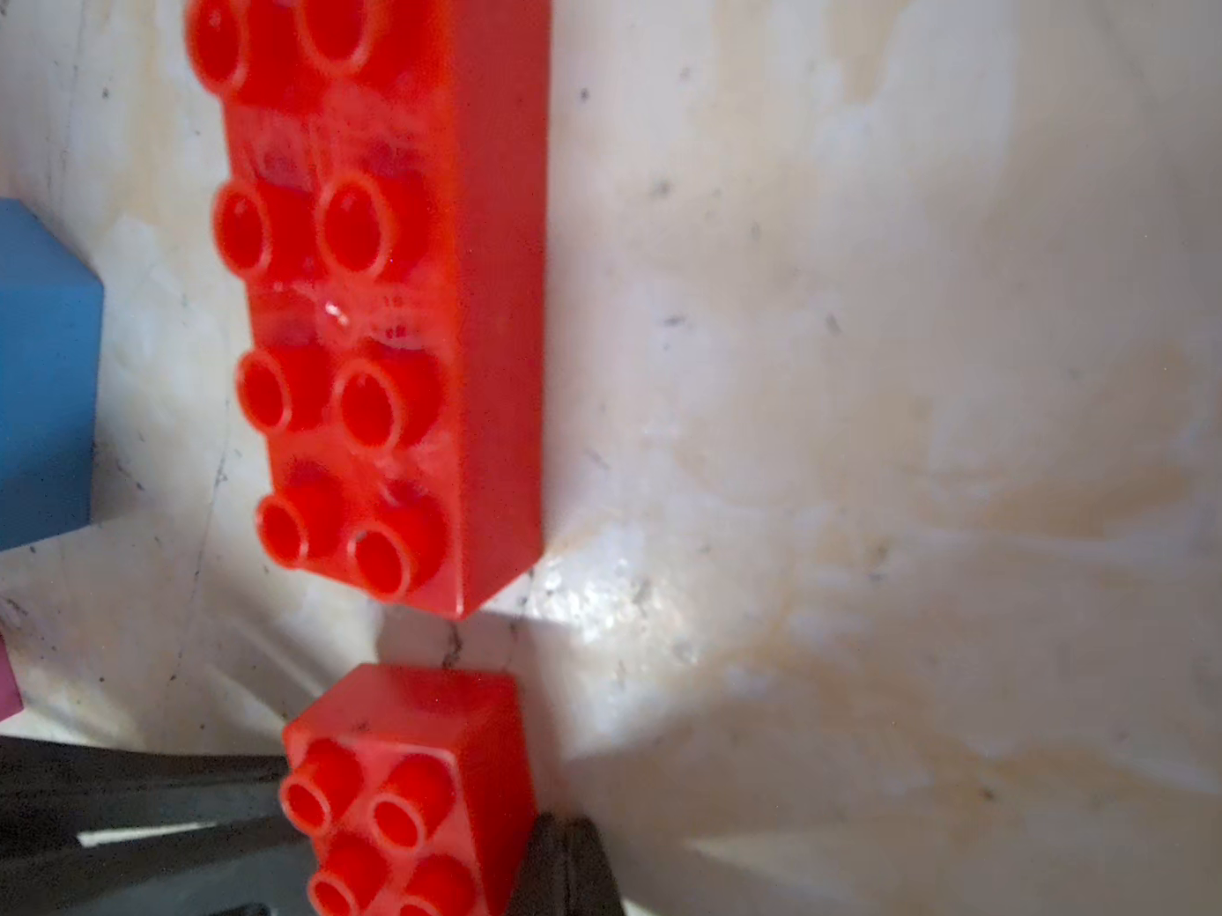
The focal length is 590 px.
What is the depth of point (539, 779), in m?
0.100
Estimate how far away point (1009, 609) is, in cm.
6.2
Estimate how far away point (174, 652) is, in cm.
15.0
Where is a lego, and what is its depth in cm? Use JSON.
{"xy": [379, 207], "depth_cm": 5.7}
